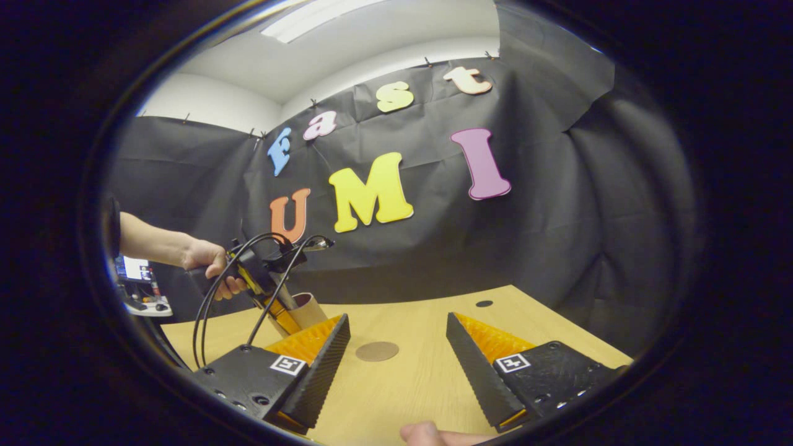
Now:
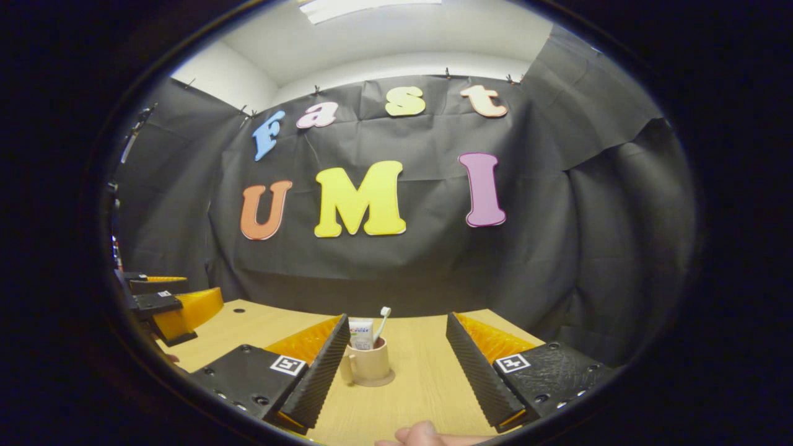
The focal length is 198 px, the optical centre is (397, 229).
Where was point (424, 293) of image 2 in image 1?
[441, 272]
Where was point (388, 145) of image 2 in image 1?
[386, 139]
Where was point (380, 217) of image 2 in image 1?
[388, 205]
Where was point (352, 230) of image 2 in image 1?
[366, 221]
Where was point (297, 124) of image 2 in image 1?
[304, 136]
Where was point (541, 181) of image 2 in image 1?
[541, 145]
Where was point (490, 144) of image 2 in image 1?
[481, 119]
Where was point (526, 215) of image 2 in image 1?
[534, 181]
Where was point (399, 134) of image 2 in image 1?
[395, 127]
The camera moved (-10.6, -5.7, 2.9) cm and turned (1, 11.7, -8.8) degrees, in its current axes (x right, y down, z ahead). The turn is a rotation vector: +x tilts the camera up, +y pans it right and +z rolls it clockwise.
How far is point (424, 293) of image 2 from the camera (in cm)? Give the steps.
Match in image 1: (441, 272)
Lens distortion: too large to triangulate
Depth ≈ 65.3 cm
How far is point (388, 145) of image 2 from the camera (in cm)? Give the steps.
Match in image 1: (386, 139)
Lens distortion: too large to triangulate
Depth ≈ 78.2 cm
